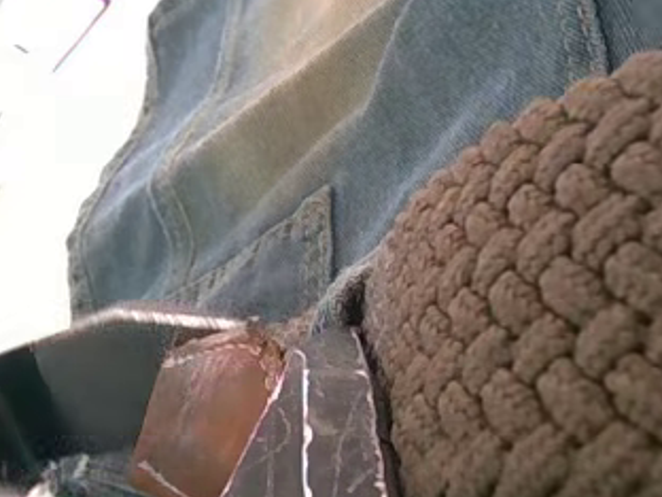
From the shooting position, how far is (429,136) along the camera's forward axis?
0.206 meters

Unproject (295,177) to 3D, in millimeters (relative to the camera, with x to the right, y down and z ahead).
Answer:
(-10, -22, 253)

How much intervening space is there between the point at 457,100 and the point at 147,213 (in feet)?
0.545

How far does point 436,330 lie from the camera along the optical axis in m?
0.069

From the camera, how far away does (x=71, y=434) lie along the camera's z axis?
0.578 ft

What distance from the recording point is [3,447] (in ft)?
0.568

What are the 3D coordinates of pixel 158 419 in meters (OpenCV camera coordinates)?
(-0.026, 0.026, 0.125)

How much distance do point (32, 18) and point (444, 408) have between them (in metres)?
0.645

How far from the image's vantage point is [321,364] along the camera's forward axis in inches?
3.06

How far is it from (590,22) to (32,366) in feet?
0.450

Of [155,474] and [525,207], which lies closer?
[525,207]

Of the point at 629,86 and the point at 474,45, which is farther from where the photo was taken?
the point at 474,45

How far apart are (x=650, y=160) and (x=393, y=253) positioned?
0.093 ft

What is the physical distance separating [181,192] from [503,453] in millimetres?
267

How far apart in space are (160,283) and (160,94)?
16.3 centimetres

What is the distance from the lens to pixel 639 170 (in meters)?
0.060

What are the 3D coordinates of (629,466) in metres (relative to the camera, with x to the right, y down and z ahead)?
(0.020, 0.015, 0.056)

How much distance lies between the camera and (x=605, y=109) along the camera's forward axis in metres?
0.064

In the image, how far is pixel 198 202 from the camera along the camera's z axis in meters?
0.300

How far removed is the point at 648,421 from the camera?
56 millimetres

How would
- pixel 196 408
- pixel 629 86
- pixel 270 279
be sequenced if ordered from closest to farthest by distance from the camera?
pixel 629 86
pixel 196 408
pixel 270 279

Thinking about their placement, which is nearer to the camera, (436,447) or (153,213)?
(436,447)

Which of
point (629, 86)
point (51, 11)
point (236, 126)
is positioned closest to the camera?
point (629, 86)
